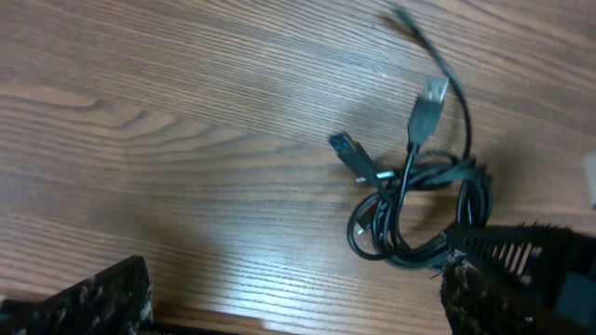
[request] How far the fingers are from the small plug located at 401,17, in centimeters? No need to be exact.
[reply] Around 26 centimeters to the small plug located at 401,17.
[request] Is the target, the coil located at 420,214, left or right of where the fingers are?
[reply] It's right for the coil located at 420,214.
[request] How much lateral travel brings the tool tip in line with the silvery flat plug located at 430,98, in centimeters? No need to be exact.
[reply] It's 12 centimeters right.
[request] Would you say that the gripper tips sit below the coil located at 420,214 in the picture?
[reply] Yes.
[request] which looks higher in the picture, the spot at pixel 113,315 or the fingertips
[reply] In the picture, the fingertips appear higher than the spot at pixel 113,315.
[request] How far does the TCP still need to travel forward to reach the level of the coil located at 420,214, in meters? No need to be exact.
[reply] The coil located at 420,214: 0.18 meters.
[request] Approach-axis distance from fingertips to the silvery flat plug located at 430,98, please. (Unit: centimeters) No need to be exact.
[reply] 21 centimeters.
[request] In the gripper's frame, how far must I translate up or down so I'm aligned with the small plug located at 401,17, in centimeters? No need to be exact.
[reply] For the arm to point straight at the small plug located at 401,17, its up/down shift in gripper coordinates is 8 centimeters up.
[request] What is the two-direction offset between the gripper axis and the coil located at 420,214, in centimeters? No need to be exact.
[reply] To line the gripper up with the coil located at 420,214 in its own frame, it should move 12 centimeters right and 10 centimeters down.
